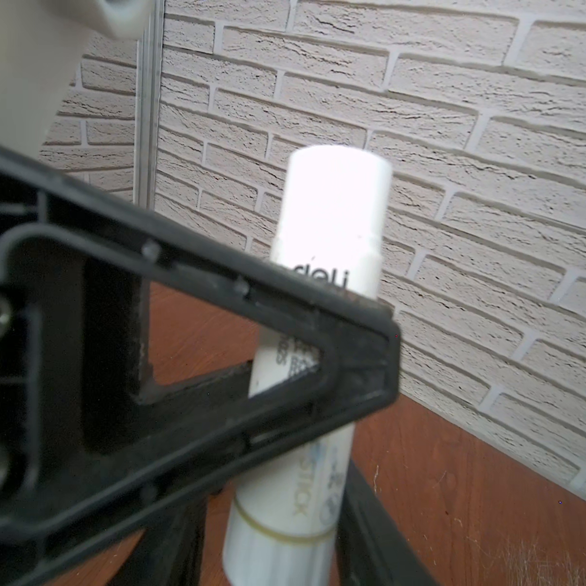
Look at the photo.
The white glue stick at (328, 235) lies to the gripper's right.
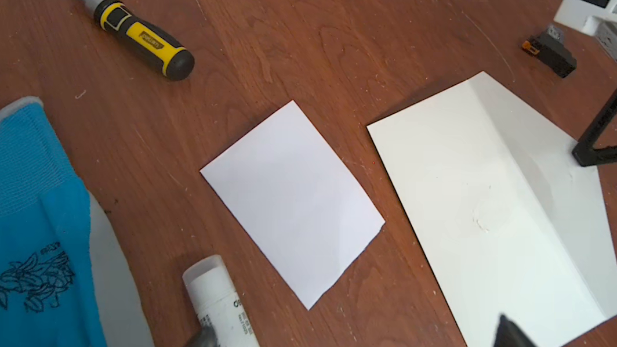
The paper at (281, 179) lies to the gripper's left.
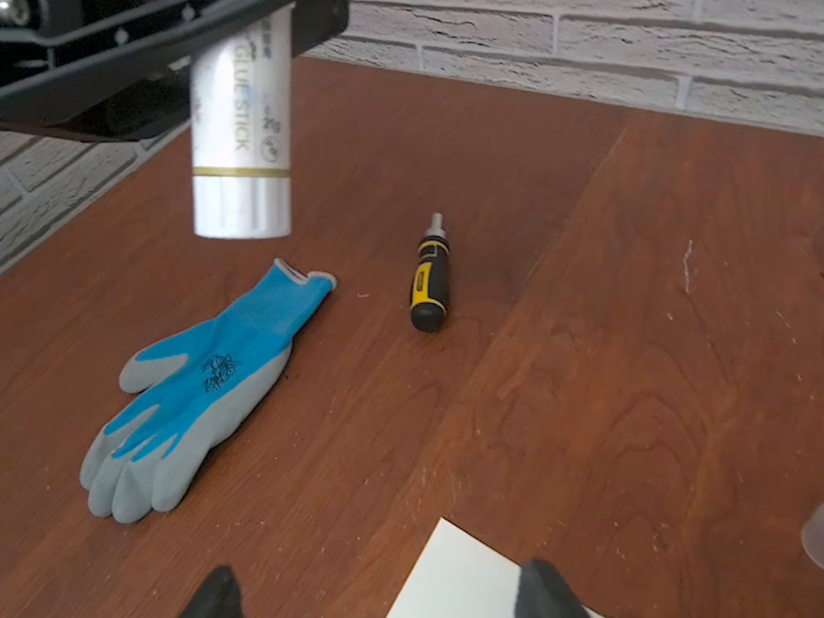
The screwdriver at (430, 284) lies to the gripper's right.
